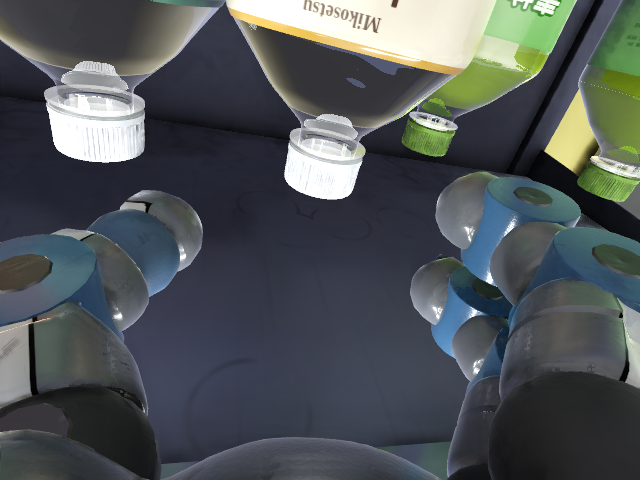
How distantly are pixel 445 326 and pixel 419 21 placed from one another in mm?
85

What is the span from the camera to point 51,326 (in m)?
0.062

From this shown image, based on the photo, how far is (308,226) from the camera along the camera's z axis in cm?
30.7

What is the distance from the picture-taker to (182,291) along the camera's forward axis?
21.4 cm

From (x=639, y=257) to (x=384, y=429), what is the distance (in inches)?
5.21

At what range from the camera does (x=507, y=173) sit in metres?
0.589

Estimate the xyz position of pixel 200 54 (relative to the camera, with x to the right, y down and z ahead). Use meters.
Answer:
(-0.135, -0.210, 0.422)

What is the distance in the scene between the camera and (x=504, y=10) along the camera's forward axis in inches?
7.07

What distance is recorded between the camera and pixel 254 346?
192 millimetres

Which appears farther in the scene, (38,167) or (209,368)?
(38,167)

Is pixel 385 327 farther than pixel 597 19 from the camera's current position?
No

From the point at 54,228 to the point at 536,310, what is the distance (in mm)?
268

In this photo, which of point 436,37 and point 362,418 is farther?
point 362,418

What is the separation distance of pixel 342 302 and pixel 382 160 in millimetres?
304

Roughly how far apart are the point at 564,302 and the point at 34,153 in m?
0.380

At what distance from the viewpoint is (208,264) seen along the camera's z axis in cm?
23.9

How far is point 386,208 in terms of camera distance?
37.0 cm

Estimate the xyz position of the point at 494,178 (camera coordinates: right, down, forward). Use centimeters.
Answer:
(4.6, -1.6, 9.8)

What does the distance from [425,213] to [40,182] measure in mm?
331

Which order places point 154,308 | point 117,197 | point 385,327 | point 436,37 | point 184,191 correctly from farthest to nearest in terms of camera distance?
point 184,191
point 117,197
point 385,327
point 154,308
point 436,37

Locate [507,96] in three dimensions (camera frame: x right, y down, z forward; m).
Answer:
(0.261, -0.200, 0.519)

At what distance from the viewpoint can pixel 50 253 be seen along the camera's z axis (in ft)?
0.252

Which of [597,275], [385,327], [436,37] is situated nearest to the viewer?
[597,275]
